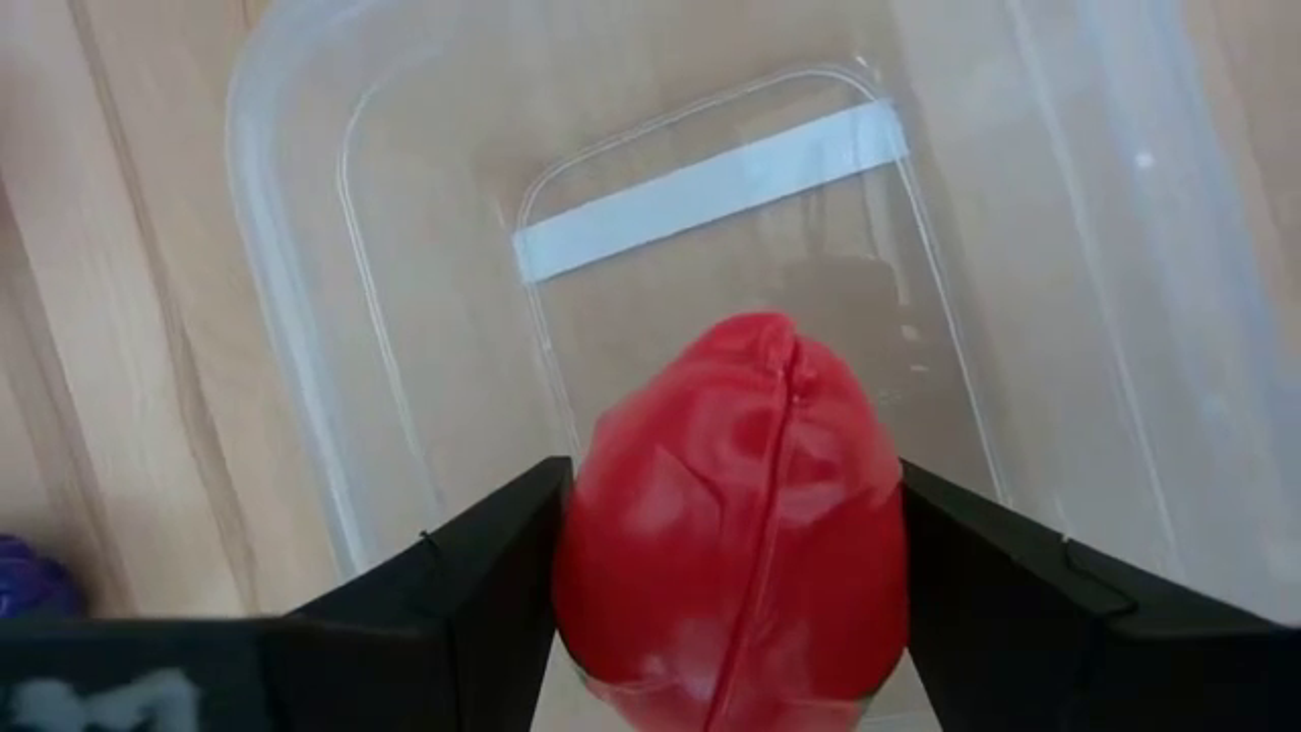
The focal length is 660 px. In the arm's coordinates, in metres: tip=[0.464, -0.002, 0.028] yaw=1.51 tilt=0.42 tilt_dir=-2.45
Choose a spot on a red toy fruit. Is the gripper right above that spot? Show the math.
Red toy fruit: pixel (734, 509)
Where the gripper would land: (716, 480)
Error right in the picture ≈ 0.010 m
Error up in the picture ≈ 0.006 m (measured in the arm's xy plane; from this camera angle, the point appears below the landing spot)
Picture right, in the arm's axes = (cos(yaw), sin(yaw)) = (cos(1.51), sin(1.51)) = (0.061, 0.998)
Picture up, in the arm's axes = (-sin(yaw), cos(yaw)) = (-0.998, 0.061)
Move = error right · picture right + error up · picture up = 0.010 · (0.061, 0.998) + 0.006 · (-0.998, 0.061) = (-0.005, 0.010) m
Goal = tip + move = (0.464, -0.002) + (-0.005, 0.010) = (0.459, 0.008) m
Length of the move = √((-0.005)² + 0.010²) = 0.011 m
Lined up (within 0.02 m)? 0.011 < 0.02, so yes
